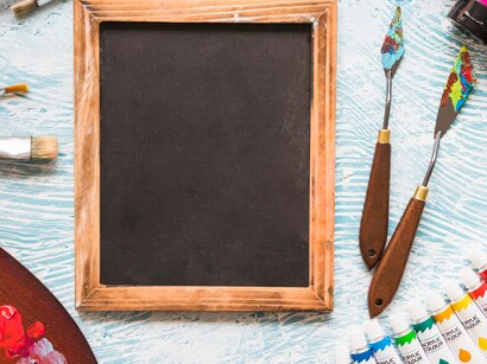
<question>I want to know how far the black tube cap near <475, 18> is from the camera.
A. 41.0 cm
B. 85.2 cm</question>
<answer>B</answer>
<question>I want to know how far point <413, 249> is from the camera.
A. 130.3 cm
B. 88.1 cm</question>
<answer>B</answer>
<question>I want to know how far the blackboard is from the camera.
A. 262.0 cm
B. 150.8 cm
C. 86.8 cm
D. 50.0 cm</question>
<answer>C</answer>
